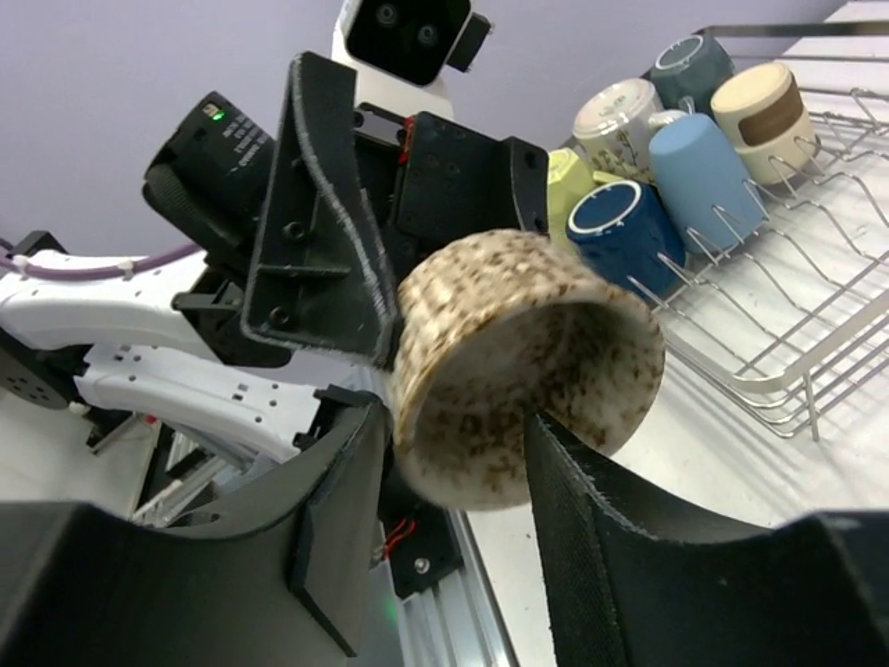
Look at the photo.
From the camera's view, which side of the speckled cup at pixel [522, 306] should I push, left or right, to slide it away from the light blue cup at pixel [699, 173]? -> right
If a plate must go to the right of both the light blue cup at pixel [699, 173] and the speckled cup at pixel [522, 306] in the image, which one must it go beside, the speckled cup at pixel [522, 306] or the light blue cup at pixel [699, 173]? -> the light blue cup
